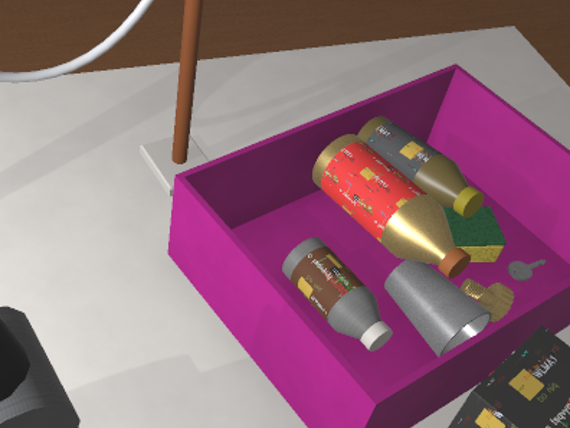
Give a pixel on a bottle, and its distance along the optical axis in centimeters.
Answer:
[422,166], 86.8 centimeters

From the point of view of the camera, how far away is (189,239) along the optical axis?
826 millimetres

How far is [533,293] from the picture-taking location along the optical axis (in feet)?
3.05

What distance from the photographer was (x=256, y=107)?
3.554 feet

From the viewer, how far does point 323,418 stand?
0.73 meters

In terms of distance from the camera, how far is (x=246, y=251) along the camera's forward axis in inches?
29.36

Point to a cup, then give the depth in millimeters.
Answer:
(435, 306), 818 millimeters

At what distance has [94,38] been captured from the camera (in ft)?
7.43

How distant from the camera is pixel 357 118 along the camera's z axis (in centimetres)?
93.5

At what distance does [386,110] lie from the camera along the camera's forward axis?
96.3 centimetres
